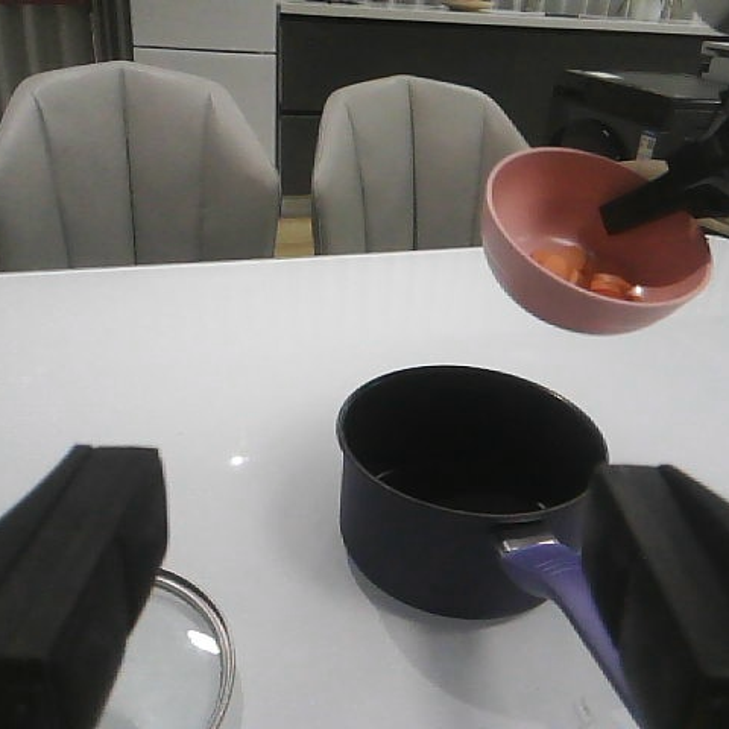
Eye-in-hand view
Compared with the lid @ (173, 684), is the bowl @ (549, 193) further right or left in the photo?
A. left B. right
B. right
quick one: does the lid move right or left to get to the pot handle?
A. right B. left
A. right
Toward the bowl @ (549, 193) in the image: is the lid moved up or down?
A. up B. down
A. up
